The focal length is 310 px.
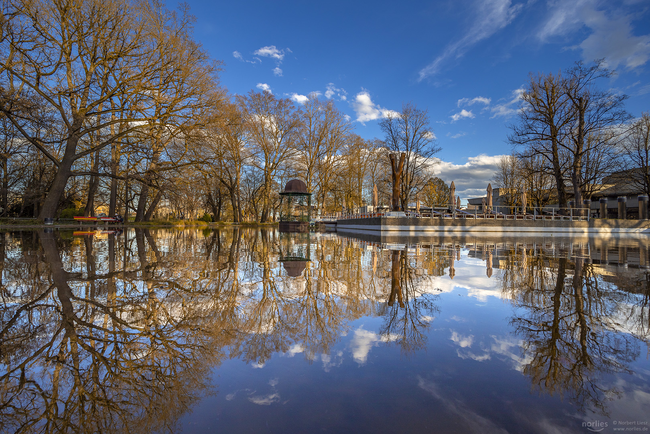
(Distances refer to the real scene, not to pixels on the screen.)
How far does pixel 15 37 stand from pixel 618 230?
3639 cm

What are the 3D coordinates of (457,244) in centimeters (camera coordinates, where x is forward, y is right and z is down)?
(1215, 518, 106)

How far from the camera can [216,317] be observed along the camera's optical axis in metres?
2.74

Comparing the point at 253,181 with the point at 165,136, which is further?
the point at 253,181

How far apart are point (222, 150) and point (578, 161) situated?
1175 inches

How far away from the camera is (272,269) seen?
551 centimetres

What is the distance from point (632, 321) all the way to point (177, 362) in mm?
3774

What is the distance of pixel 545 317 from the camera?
283 centimetres

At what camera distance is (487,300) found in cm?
354

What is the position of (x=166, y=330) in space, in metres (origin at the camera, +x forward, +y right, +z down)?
(2.42, -1.24, 0.88)

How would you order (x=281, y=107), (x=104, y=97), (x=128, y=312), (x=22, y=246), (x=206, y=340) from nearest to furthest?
(x=206, y=340) < (x=128, y=312) < (x=22, y=246) < (x=104, y=97) < (x=281, y=107)

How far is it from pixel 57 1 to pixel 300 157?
24.9 meters

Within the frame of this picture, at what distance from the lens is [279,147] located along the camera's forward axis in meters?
33.8

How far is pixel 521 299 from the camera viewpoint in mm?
3535

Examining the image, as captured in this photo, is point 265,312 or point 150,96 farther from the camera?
point 150,96

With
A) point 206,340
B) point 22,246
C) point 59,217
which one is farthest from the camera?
point 59,217

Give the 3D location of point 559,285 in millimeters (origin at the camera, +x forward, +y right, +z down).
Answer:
(4176, 3165, 922)

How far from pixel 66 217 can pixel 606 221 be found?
43157mm

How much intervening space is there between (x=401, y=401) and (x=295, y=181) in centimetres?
2661

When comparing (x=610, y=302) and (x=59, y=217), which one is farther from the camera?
(x=59, y=217)

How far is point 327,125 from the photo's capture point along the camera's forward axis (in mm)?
35312

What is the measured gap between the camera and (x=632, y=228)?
2336cm

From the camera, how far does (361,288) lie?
13.2 ft
